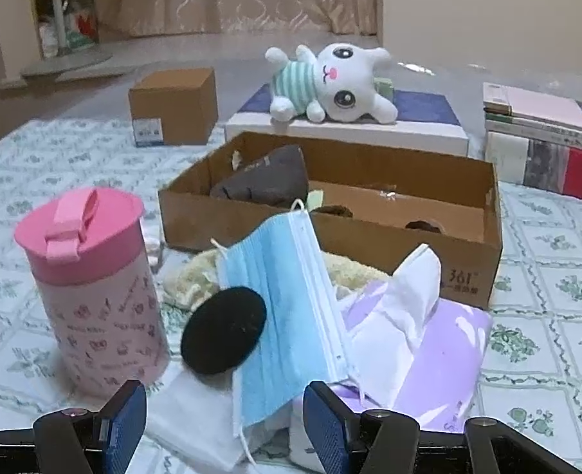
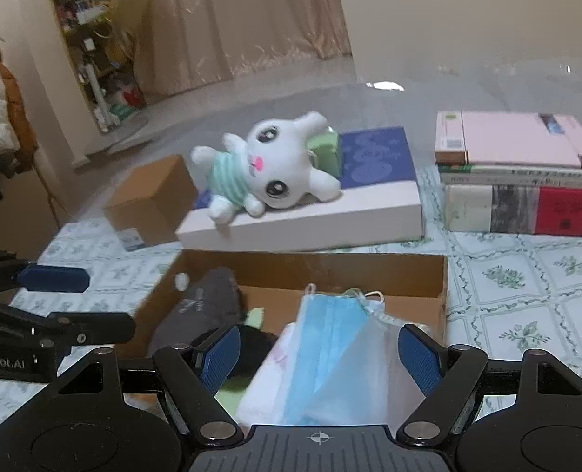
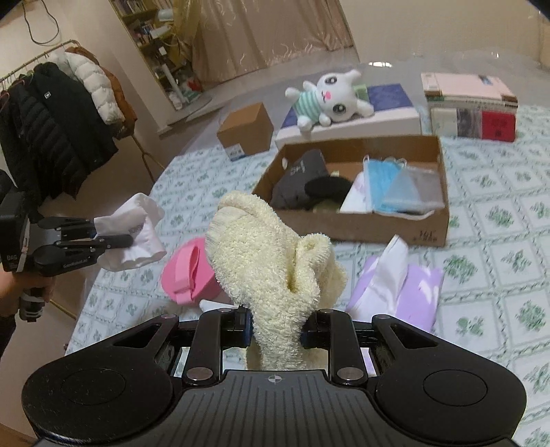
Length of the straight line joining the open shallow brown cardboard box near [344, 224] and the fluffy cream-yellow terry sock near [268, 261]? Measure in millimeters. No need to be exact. 272 mm
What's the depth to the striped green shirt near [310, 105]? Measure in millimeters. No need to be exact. 539 mm
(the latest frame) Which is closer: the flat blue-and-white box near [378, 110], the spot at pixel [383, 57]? The flat blue-and-white box near [378, 110]
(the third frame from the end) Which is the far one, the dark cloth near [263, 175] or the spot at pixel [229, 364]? The dark cloth near [263, 175]
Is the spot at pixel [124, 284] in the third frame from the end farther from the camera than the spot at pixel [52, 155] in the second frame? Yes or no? No
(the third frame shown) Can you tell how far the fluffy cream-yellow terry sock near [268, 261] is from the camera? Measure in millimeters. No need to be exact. 113 mm
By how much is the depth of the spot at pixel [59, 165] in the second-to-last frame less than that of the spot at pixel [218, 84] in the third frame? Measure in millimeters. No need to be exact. 521 mm
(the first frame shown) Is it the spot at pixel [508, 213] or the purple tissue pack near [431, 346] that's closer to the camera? The purple tissue pack near [431, 346]
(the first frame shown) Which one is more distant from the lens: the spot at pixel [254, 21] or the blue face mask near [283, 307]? The spot at pixel [254, 21]
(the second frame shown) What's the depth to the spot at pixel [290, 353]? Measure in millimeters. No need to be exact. 318 mm
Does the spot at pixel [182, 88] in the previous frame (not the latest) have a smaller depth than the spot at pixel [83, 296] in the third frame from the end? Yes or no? No
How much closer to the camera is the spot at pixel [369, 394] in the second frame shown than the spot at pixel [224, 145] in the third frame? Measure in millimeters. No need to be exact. 459 mm
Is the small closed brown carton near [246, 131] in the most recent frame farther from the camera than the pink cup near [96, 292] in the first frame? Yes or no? Yes
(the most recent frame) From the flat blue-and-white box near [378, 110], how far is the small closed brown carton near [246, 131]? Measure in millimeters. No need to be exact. 356 mm
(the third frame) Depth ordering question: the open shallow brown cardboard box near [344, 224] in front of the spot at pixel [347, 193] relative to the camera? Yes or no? Yes
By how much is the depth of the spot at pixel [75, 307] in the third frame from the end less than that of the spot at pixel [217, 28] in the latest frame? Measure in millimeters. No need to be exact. 1310 mm
